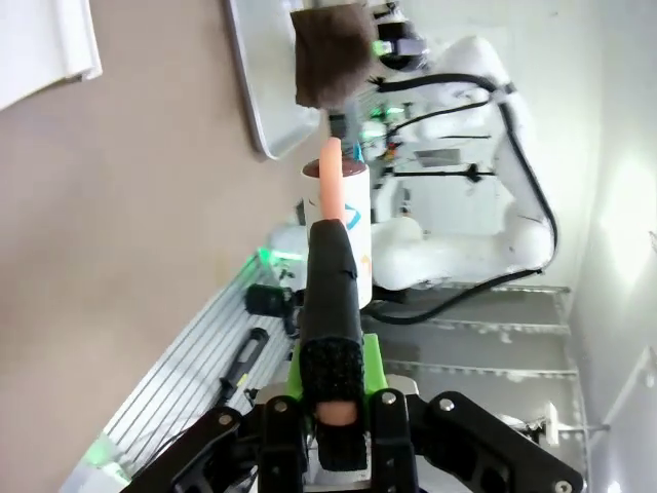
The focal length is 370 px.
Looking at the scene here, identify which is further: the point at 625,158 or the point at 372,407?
the point at 625,158

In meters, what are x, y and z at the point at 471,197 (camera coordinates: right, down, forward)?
(1.473, -0.737, 3.788)

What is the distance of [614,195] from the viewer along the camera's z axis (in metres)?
2.63

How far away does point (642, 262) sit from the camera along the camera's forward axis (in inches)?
84.42

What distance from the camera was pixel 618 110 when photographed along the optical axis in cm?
237.0

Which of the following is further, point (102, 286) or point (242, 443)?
point (102, 286)

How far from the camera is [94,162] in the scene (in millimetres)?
335

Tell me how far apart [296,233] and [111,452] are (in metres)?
0.71

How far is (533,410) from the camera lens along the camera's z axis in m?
2.84

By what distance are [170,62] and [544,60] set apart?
3.71 meters

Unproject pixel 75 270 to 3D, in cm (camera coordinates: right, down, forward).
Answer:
(-27.2, 0.5, 32.2)

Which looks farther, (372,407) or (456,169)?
(456,169)

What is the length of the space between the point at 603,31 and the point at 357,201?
3908 millimetres

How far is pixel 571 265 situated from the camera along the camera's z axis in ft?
12.15

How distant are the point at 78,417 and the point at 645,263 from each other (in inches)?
124.07

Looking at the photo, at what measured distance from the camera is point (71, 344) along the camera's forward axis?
0.32m

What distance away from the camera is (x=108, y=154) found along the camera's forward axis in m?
0.35
